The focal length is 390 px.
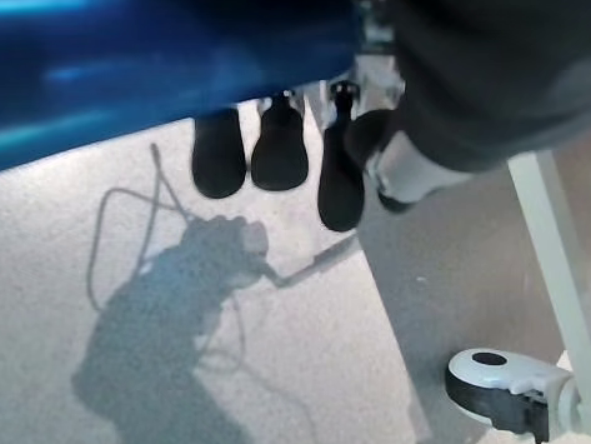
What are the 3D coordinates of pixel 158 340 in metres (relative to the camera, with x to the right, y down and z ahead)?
(-0.132, 0.115, 0.391)

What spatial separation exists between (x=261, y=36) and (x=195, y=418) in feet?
1.323

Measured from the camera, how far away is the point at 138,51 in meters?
0.081

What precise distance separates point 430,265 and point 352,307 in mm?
138

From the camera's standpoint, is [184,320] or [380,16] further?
[184,320]

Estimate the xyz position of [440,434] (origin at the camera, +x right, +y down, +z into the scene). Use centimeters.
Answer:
(19.8, 29.0, 51.5)

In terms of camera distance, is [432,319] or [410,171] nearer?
[410,171]

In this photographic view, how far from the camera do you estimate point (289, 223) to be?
457 millimetres

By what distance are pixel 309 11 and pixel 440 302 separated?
1.683 ft

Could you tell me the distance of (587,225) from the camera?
28.71 inches

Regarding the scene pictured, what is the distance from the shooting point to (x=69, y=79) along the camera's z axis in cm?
7.4

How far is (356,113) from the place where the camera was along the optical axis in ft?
0.456

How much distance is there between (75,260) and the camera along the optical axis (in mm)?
366

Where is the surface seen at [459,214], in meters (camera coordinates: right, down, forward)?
(0.246, -0.012, 0.569)

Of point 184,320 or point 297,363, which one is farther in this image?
point 297,363

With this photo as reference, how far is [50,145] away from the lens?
0.079 meters

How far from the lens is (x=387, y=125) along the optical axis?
0.096 m

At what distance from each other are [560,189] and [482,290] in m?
0.257

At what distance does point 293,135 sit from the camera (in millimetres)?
122

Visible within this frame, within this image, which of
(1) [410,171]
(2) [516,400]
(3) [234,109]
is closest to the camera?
(1) [410,171]

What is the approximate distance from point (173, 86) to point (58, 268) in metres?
0.335

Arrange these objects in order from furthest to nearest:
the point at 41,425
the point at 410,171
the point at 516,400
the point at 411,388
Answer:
the point at 411,388 > the point at 516,400 > the point at 41,425 > the point at 410,171

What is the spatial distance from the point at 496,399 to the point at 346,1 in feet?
1.515
